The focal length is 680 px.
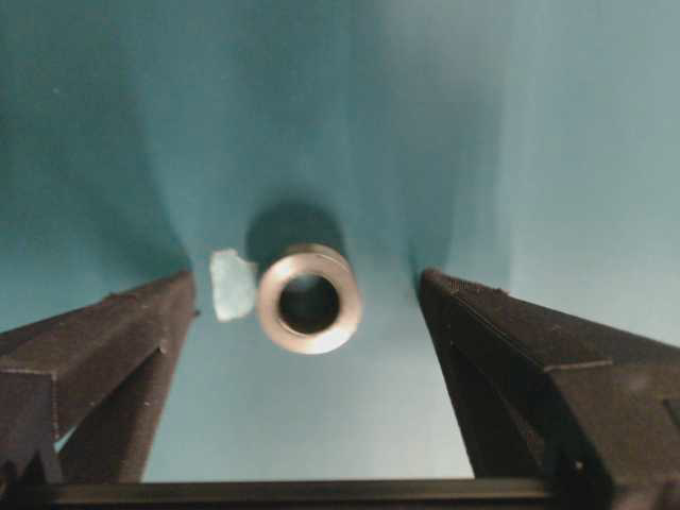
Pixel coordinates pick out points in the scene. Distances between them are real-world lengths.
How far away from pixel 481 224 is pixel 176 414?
0.090m

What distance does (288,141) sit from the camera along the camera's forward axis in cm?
15.9

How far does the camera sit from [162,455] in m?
0.175

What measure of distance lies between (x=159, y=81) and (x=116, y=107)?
12mm

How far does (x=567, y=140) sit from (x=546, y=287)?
0.119ft

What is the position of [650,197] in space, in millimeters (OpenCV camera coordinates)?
(79, -13, 165)

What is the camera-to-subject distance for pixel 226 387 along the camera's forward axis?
0.563 ft

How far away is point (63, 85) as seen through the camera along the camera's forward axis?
154 mm

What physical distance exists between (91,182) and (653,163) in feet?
0.442

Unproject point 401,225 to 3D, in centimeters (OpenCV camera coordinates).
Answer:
(1.8, -0.6, 16.4)

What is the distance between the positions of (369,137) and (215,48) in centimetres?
4.1

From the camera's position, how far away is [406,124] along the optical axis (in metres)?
0.159

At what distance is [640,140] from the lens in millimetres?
162

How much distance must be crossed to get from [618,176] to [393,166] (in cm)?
5.5

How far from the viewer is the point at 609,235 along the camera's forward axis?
0.167 meters

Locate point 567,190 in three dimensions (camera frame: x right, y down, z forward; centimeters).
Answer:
(5.8, -1.5, 16.4)

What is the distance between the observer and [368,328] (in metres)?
0.170

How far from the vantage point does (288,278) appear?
15.7cm
